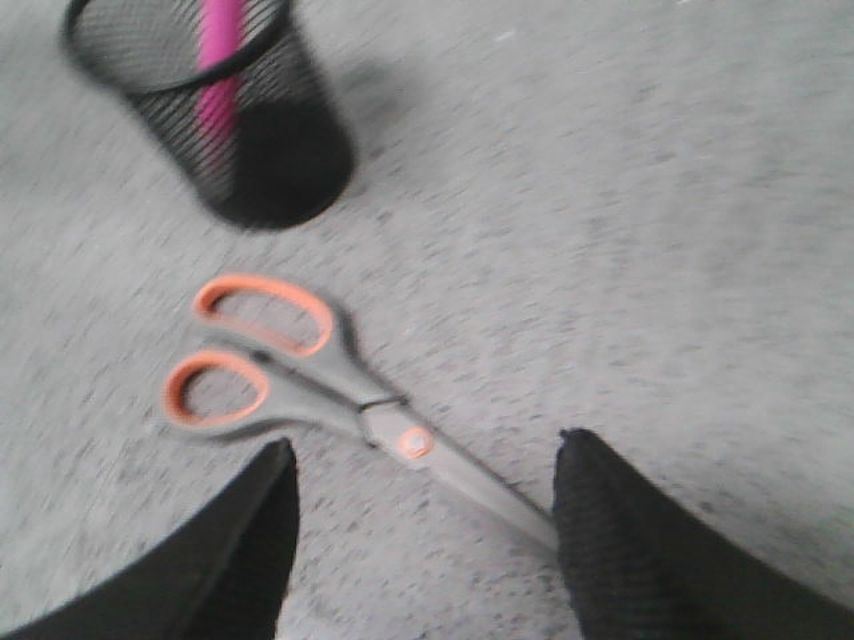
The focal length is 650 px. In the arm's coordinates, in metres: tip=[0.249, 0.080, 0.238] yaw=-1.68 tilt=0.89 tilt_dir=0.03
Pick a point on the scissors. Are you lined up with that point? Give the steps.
Scissors: at (315, 383)
Going straight down, the gripper lands at: (501, 576)
Error right in the image ≈ -0.067 m
Error up in the image ≈ 0.073 m
Image right, in the arm's axes = (cos(yaw), sin(yaw)) = (cos(-1.68), sin(-1.68)) = (-0.109, -0.994)
Image up, in the arm's axes = (-sin(yaw), cos(yaw)) = (0.994, -0.109)
Move = error right × image right + error up × image up = -0.067 × (-0.109, -0.994) + 0.073 × (0.994, -0.109) = (0.080, 0.059) m
Goal = tip + move = (0.249, 0.080) + (0.080, 0.059) = (0.329, 0.139) m
Length of the move = √(0.080² + 0.059²) = 0.099 m
Lined up (within 0.02 m)? 0.099 ≥ 0.02, so no
